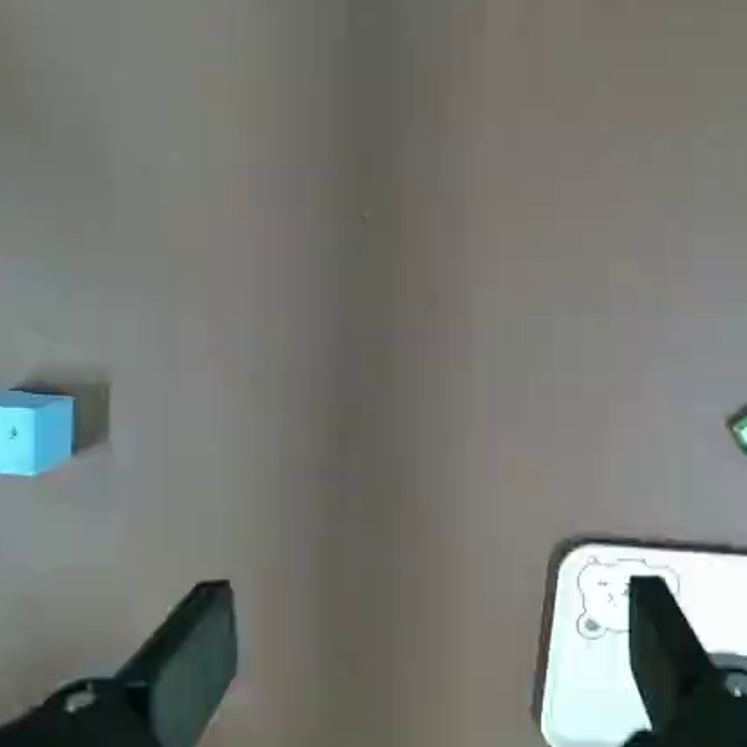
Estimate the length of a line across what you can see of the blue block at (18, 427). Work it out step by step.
Real span ~ 7.6 cm
Edges: (18, 391), (18, 474)
Span in the image = 474 - 391 = 83 px
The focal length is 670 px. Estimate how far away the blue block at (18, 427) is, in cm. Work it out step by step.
Depth = focal length * real span / span in the image = 670 * 7.6 / 83 = 61.3 cm
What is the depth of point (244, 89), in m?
0.58
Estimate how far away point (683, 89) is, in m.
0.59
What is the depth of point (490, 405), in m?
0.62
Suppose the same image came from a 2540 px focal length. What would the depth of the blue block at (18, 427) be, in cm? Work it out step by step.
Depth = focal length * real span / span in the image = 2540 * 7.6 / 83 = 232.6 cm
